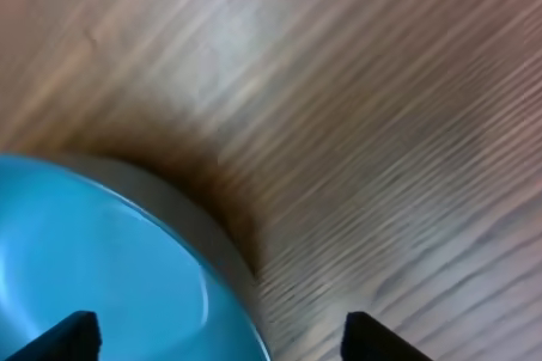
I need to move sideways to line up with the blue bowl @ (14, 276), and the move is 99 mm to the left.
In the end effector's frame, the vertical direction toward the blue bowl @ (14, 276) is down.
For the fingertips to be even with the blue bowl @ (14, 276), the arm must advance 83 mm.
